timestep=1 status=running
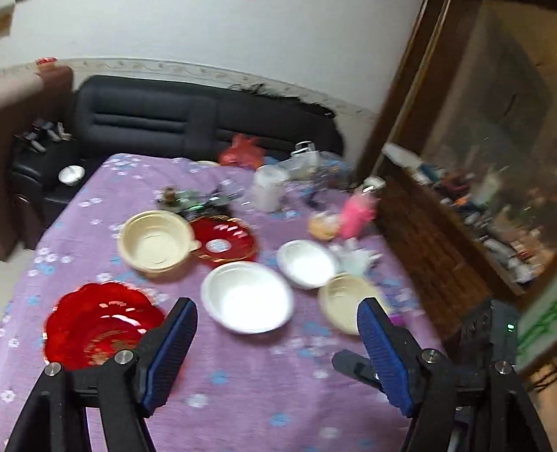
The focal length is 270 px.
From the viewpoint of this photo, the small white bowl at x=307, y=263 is sixty-two centimetres away.
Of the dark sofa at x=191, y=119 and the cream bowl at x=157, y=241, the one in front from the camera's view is the cream bowl.
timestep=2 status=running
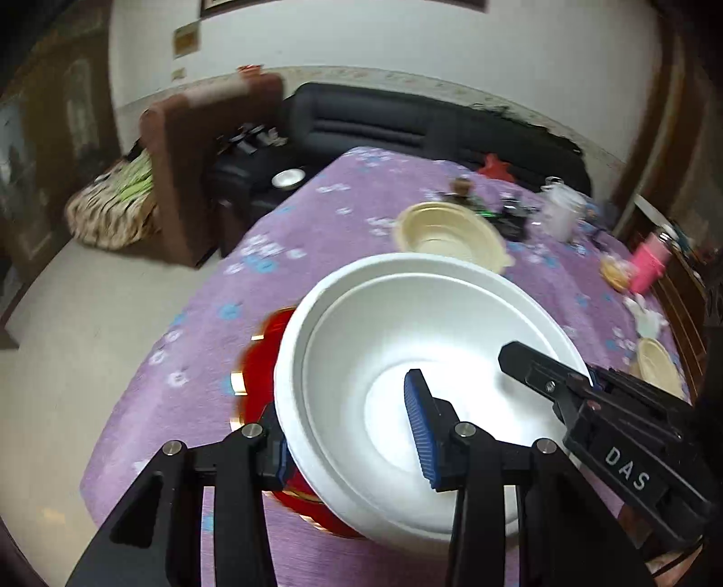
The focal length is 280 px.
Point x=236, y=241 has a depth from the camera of one hundred thirty-two centimetres.
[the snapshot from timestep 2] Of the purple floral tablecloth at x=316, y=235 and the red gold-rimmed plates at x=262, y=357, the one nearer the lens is the red gold-rimmed plates.
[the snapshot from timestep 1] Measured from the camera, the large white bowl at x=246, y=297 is fifty centimetres away.
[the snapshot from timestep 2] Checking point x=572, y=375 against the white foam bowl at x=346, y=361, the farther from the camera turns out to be the white foam bowl at x=346, y=361.
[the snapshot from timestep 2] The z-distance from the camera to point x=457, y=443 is seven centimetres.
